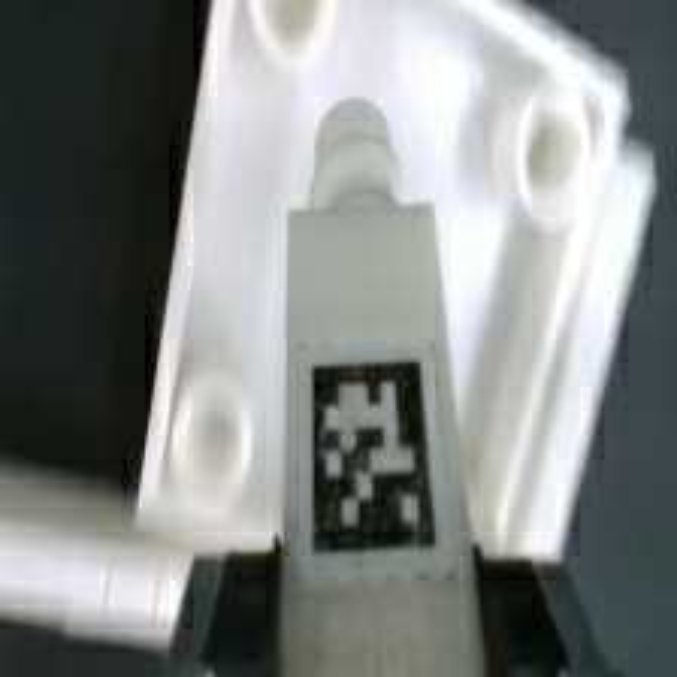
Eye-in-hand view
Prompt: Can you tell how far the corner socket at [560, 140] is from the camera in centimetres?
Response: 21.2

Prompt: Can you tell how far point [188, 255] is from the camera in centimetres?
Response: 20.1

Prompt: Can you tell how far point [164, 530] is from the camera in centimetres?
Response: 21.6

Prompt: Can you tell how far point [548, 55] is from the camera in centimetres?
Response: 20.6

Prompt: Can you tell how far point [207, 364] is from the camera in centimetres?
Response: 20.9

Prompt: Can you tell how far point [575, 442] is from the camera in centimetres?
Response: 22.7

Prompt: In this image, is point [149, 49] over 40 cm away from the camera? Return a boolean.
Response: false

